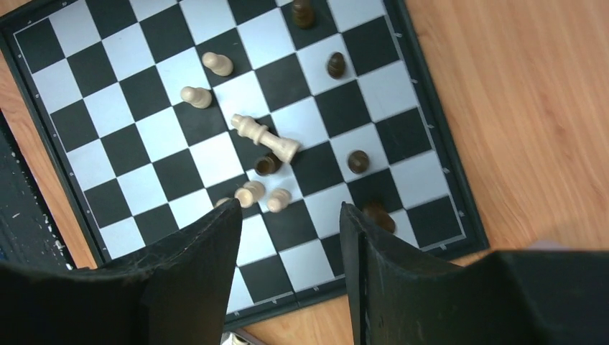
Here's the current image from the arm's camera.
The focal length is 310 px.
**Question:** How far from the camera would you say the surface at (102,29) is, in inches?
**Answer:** 9.7 in

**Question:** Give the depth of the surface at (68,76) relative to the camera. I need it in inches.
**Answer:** 10.0 in

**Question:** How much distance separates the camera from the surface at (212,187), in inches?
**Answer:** 9.9 in

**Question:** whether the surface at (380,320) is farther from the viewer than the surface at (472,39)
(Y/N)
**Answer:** N

